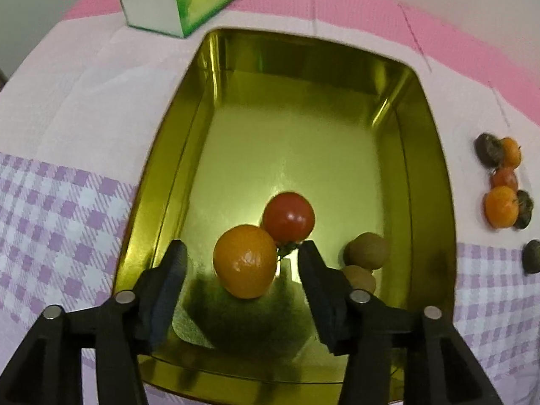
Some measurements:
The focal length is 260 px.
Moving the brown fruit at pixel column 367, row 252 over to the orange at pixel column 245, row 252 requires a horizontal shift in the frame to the left.
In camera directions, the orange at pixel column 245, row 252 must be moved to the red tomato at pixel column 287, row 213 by 23 mm to the right, 18 mm up and 13 mm forward.
